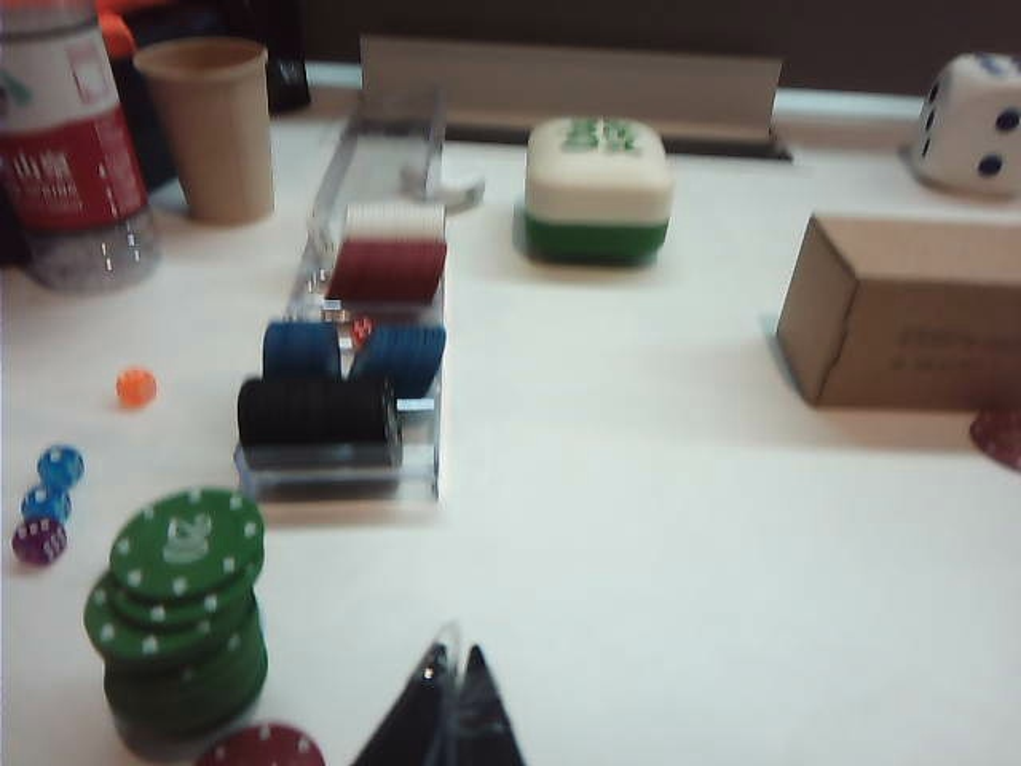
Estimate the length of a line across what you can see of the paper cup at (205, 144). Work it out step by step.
Real size: about 11.1 cm
Opposite edges: (200, 39), (209, 224)
Size in pixels = sqrt((209 - 200)^2 + (224 - 39)^2) = 185 px
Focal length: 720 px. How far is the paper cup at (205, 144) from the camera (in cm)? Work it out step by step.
Distance from the camera = focal length * real size / size in pixels = 720 * 11.1 / 185 = 43.2 cm
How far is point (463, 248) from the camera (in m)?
0.46
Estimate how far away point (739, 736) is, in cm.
21.6
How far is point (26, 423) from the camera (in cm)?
31.3
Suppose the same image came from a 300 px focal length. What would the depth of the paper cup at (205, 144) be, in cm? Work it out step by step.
Distance from the camera = focal length * real size / size in pixels = 300 * 11.1 / 185 = 18.0 cm
